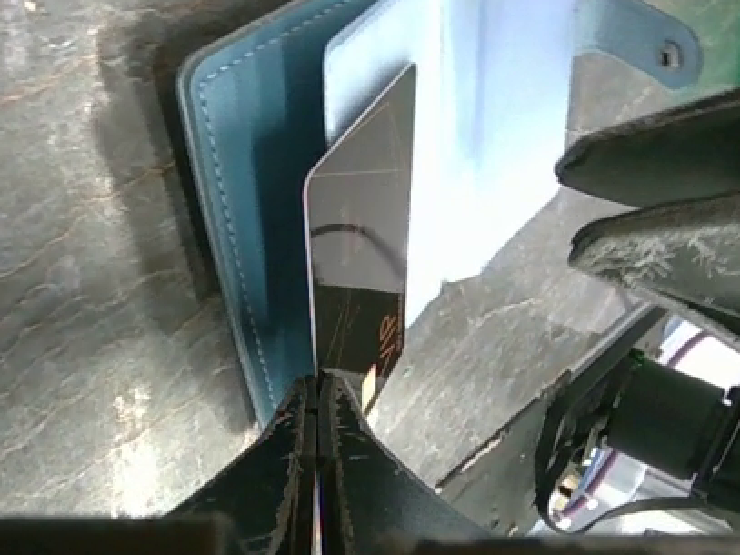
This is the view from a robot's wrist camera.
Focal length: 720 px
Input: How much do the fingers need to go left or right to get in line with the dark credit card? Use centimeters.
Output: Close to 0.8 cm to the right.
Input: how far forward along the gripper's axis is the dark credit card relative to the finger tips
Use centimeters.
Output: The dark credit card: 2.7 cm.
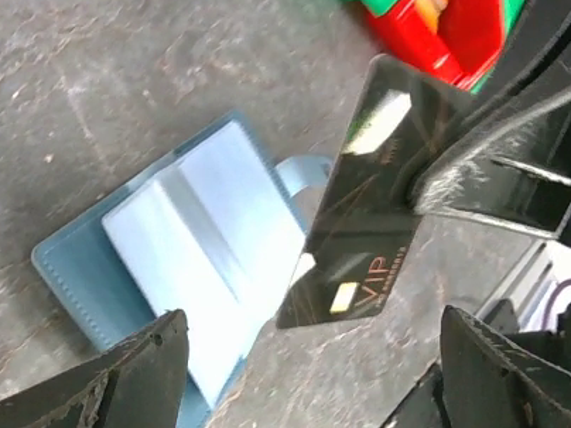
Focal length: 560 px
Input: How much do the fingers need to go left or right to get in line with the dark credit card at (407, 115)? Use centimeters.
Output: Close to 2.8 cm to the right.
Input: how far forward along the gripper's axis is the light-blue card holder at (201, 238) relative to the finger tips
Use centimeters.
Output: The light-blue card holder: 9.9 cm.
